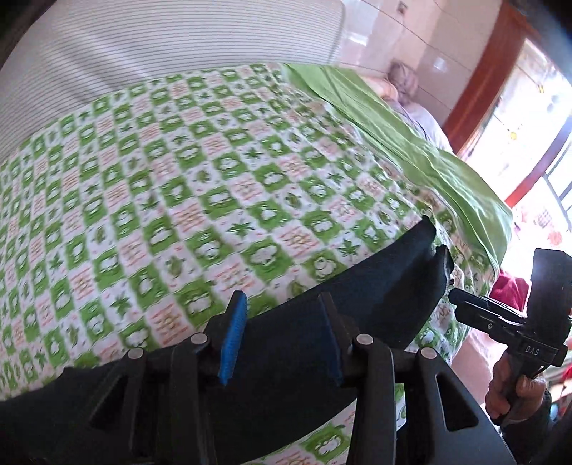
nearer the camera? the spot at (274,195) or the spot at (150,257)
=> the spot at (150,257)
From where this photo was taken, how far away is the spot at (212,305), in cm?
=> 21 centimetres
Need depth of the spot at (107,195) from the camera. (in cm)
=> 24 centimetres
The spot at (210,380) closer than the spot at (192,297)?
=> yes
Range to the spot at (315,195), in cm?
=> 30 centimetres
